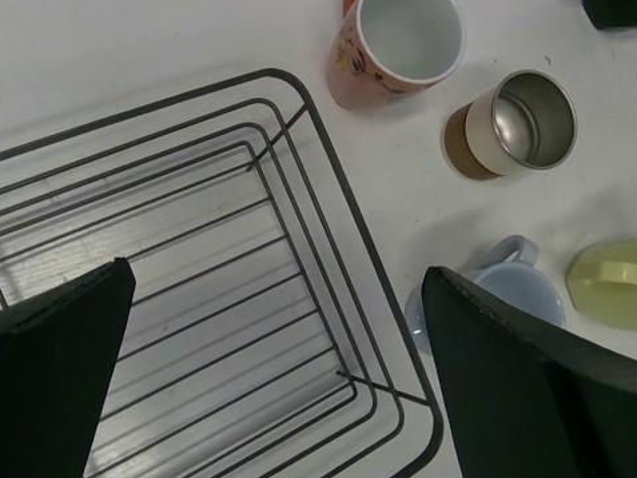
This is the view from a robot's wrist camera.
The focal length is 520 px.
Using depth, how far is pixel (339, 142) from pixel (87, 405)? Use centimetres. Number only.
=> 34.2
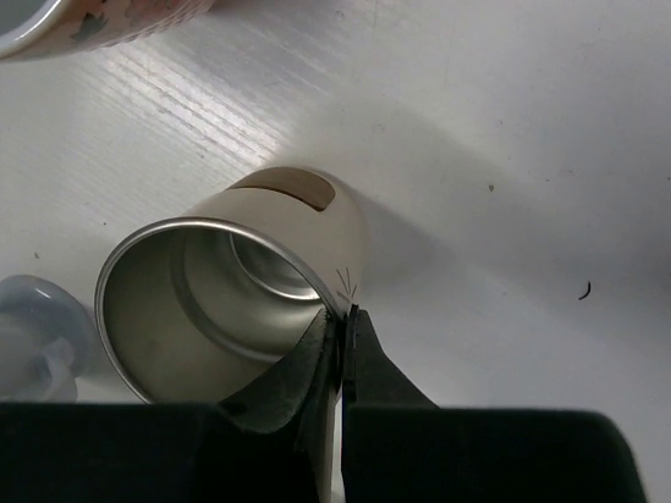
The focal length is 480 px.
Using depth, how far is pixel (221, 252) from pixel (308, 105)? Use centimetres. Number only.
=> 7.0
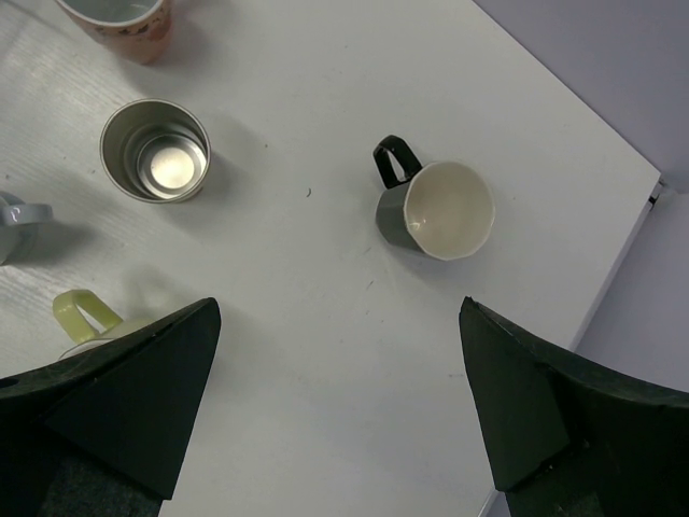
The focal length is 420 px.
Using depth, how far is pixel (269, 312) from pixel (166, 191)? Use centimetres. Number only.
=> 15.2
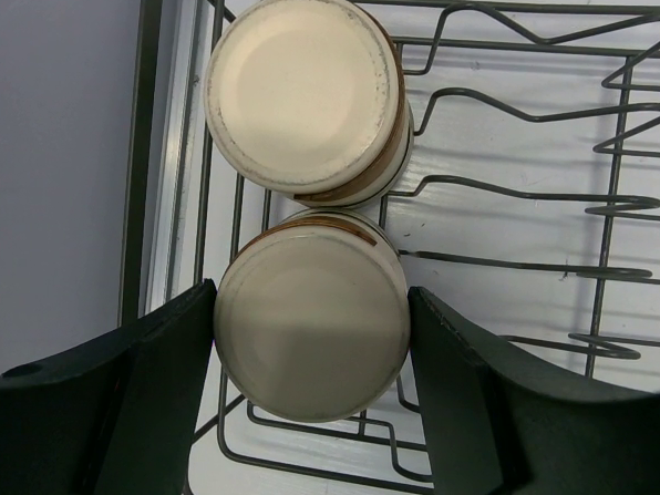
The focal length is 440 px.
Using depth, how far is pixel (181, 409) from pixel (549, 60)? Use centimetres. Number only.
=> 24.2
